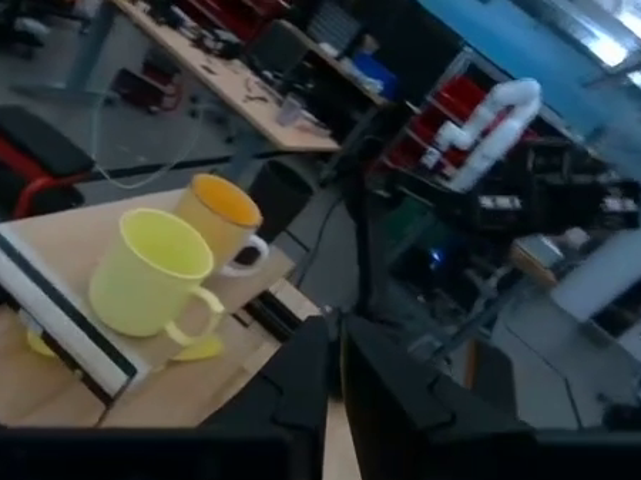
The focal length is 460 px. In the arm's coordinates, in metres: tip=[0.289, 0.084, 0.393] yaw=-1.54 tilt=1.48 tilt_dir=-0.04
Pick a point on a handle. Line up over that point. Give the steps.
Handle: pixel (217, 311)
Where the gripper would land: below the picture
Error right in the picture ≈ 0.024 m
Error up in the picture ≈ 0.243 m
Picture right, in the arm's axes = (cos(yaw), sin(yaw)) = (cos(-1.54), sin(-1.54)) = (0.031, -1.000)
Picture up, in the arm's axes = (-sin(yaw), cos(yaw)) = (1.000, 0.031)
Move = error right × picture right + error up × picture up = 0.024 × (0.031, -1.000) + 0.243 × (1.000, 0.031) = (0.244, -0.016) m
Target = tip + move = (0.289, 0.084) + (0.244, -0.016) = (0.533, 0.068) m
Distance to move = √(0.244² + (-0.016)²) = 0.245 m
Lined up to begin with (within 0.02 m)? 0.245 ≥ 0.02, so no
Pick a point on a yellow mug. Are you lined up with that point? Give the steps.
Yellow mug: pixel (154, 269)
Where the gripper would land: below the picture
Error right in the picture ≈ -0.039 m
Error up in the picture ≈ 0.236 m
Picture right, in the arm's axes = (cos(yaw), sin(yaw)) = (cos(-1.54), sin(-1.54)) = (0.031, -1.000)
Picture up, in the arm's axes = (-sin(yaw), cos(yaw)) = (1.000, 0.031)
Move = error right × picture right + error up × picture up = -0.039 × (0.031, -1.000) + 0.236 × (1.000, 0.031) = (0.235, 0.046) m
Target = tip + move = (0.289, 0.084) + (0.235, 0.046) = (0.524, 0.130) m
Distance to move = √(0.235² + 0.046²) = 0.239 m
Lined up (within 0.02 m)? 0.239 ≥ 0.02, so no
